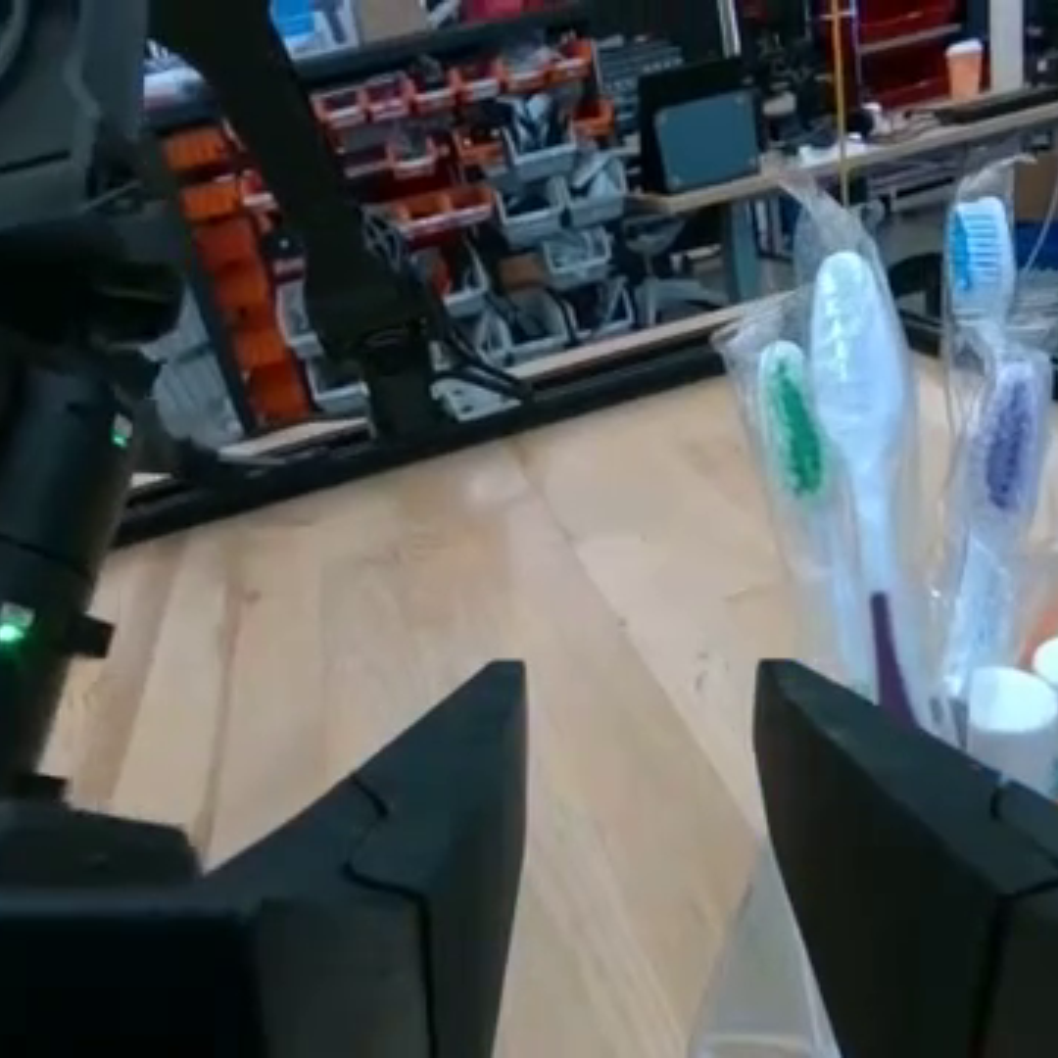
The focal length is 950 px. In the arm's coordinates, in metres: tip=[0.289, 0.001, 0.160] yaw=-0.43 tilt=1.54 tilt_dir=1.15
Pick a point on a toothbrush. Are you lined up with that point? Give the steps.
Toothbrush: pixel (859, 371)
Where the gripper would land if lowered vertically: below the picture
Offset right in the picture ≈ 0.045 m
Offset up in the picture ≈ 0.060 m
Picture right, in the arm's axes = (cos(yaw), sin(yaw)) = (cos(-0.43), sin(-0.43)) = (0.909, -0.417)
Picture up, in the arm's axes = (-sin(yaw), cos(yaw)) = (0.417, 0.909)
Move = offset right * picture right + offset up * picture up = 0.045 * (0.909, -0.417) + 0.060 * (0.417, 0.909) = (0.066, 0.036) m
New position = tip + move = (0.289, 0.001) + (0.066, 0.036) = (0.355, 0.037) m
Length of the move = sqrt(0.066^2 + 0.036^2) = 0.075 m
Lined up (within 0.02 m)? 0.075 >= 0.02, so no
